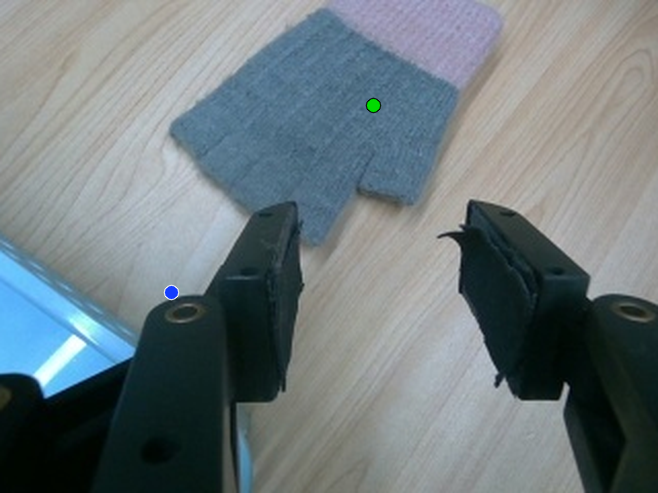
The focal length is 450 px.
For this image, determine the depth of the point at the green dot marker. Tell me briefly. 0.213 metres from the camera.
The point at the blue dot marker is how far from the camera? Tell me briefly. Roughly 0.198 metres.
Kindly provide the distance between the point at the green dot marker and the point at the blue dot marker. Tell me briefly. 0.126 metres
